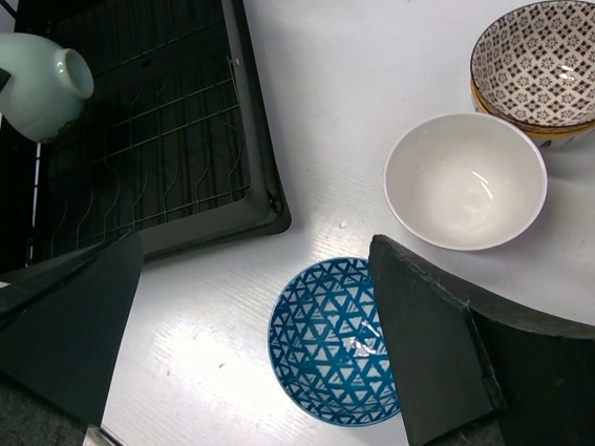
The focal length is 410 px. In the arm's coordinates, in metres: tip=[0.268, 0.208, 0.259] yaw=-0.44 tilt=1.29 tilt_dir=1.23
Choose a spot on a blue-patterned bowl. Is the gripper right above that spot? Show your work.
Blue-patterned bowl: pixel (338, 341)
Where the gripper would land: (358, 312)
Gap right in the image: about -0.018 m
Gap up in the image: about -0.022 m
Image right, in the arm's axes = (cos(yaw), sin(yaw)) = (cos(-0.44), sin(-0.44)) = (0.905, -0.426)
Image up, in the arm's axes = (-sin(yaw), cos(yaw)) = (0.426, 0.905)
Move = gap right * image right + gap up * image up = -0.018 * (0.905, -0.426) + (-0.022) * (0.426, 0.905) = (-0.026, -0.012) m
New position = tip + move = (0.268, 0.208) + (-0.026, -0.012) = (0.242, 0.196) m
Length of the move = sqrt((-0.026)^2 + (-0.012)^2) = 0.029 m
Lined up (within 0.02 m)? 0.029 >= 0.02, so no
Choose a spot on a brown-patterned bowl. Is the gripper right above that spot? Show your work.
Brown-patterned bowl: pixel (534, 63)
Where the gripper would land: (358, 312)
Gap right in the image: about 0.176 m
Gap up in the image: about 0.209 m
Image right, in the arm's axes = (cos(yaw), sin(yaw)) = (cos(-0.44), sin(-0.44)) = (0.905, -0.426)
Image up, in the arm's axes = (-sin(yaw), cos(yaw)) = (0.426, 0.905)
Move = gap right * image right + gap up * image up = 0.176 * (0.905, -0.426) + 0.209 * (0.426, 0.905) = (0.248, 0.114) m
New position = tip + move = (0.268, 0.208) + (0.248, 0.114) = (0.516, 0.322) m
Length of the move = sqrt(0.248^2 + 0.114^2) = 0.273 m
Lined up (within 0.02 m)? 0.273 >= 0.02, so no
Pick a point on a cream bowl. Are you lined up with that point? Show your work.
Cream bowl: pixel (464, 182)
Where the gripper would land: (358, 312)
Gap right in the image: about 0.101 m
Gap up in the image: about 0.109 m
Image right, in the arm's axes = (cos(yaw), sin(yaw)) = (cos(-0.44), sin(-0.44)) = (0.905, -0.426)
Image up, in the arm's axes = (-sin(yaw), cos(yaw)) = (0.426, 0.905)
Move = gap right * image right + gap up * image up = 0.101 * (0.905, -0.426) + 0.109 * (0.426, 0.905) = (0.138, 0.056) m
New position = tip + move = (0.268, 0.208) + (0.138, 0.056) = (0.406, 0.264) m
Length of the move = sqrt(0.138^2 + 0.056^2) = 0.149 m
Lined up (within 0.02 m)? 0.149 >= 0.02, so no
